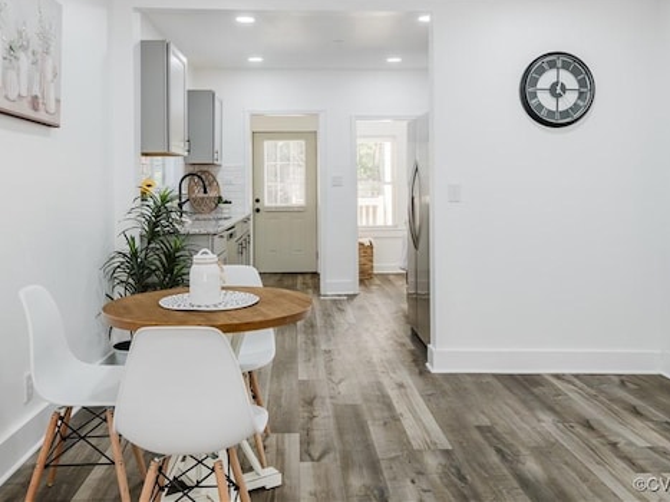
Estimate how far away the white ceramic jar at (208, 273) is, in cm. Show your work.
Endpoints: (206, 248), (205, 305)
Real span ≈ 22.4 cm
Span in the image = √((206 − 205)² + (305 − 248)²) = 57 px
Focal length ≈ 580 px
Distance from the camera = focal length × real span / span in the image = 580 × 22.4 / 57 = 227.9 cm
